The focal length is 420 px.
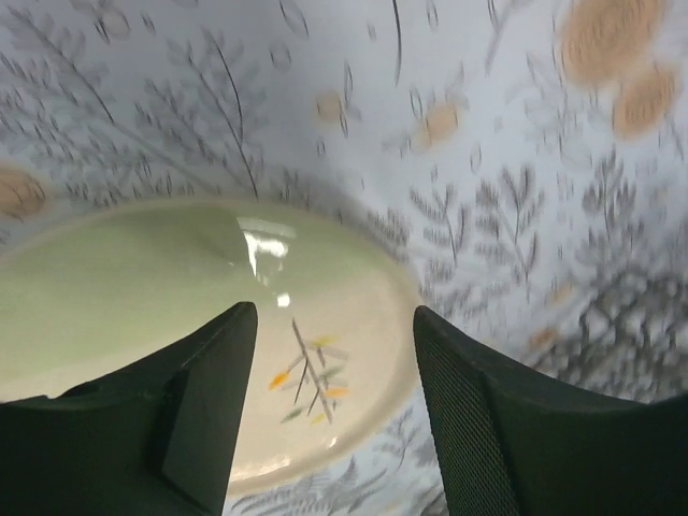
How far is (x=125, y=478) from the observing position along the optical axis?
6.3 cm

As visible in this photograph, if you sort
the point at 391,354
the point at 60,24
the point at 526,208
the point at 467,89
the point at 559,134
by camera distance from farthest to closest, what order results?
1. the point at 391,354
2. the point at 526,208
3. the point at 559,134
4. the point at 467,89
5. the point at 60,24

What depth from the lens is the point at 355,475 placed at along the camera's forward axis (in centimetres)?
31.7

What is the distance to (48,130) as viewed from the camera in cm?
12.5

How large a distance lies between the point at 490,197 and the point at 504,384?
119 mm

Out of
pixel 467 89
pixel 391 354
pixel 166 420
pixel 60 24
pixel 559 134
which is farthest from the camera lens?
pixel 391 354

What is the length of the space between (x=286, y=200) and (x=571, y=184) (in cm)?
12.6

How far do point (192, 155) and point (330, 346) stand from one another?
0.371 feet

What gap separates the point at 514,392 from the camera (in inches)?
2.83

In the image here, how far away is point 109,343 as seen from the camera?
0.17 m

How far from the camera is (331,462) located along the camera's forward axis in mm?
276

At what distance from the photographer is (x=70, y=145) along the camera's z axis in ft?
0.42

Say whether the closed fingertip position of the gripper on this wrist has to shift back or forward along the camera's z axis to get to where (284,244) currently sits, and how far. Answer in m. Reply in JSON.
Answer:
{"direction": "forward", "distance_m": 0.018}

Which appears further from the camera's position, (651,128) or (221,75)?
(651,128)

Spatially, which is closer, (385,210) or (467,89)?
(467,89)

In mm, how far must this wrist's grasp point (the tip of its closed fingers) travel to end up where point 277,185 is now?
50

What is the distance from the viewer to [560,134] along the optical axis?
16.7cm

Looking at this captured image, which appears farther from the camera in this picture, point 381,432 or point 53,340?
point 381,432

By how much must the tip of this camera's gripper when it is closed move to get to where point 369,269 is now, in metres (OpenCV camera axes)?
(0.016, -0.015, 0.037)

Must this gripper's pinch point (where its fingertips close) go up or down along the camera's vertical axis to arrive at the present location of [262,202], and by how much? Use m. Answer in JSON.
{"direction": "up", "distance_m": 0.040}

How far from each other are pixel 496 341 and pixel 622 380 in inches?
5.57

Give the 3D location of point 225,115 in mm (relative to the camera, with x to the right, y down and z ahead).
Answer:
(-35, -47, 134)

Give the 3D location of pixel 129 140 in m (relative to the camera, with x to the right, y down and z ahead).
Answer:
(-0.065, -0.038, 0.132)

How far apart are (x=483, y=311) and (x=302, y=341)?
0.10 m

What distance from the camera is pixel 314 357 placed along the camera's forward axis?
0.21 meters

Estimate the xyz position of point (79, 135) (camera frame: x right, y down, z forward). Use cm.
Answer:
(-7.9, -3.9, 12.8)

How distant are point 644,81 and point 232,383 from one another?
0.610ft
